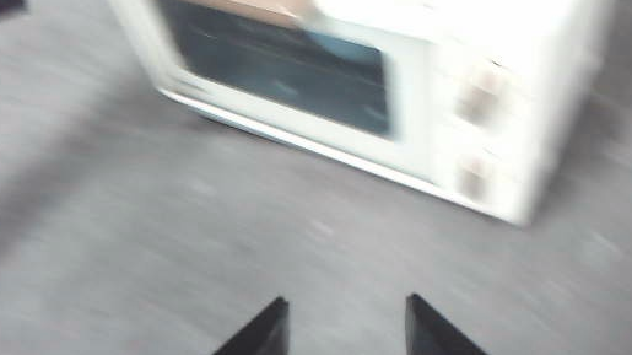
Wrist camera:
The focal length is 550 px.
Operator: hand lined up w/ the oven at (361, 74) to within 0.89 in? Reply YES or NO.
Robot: YES
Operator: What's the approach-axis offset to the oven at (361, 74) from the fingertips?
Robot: 11.1 in
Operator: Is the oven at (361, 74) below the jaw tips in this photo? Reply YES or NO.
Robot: NO
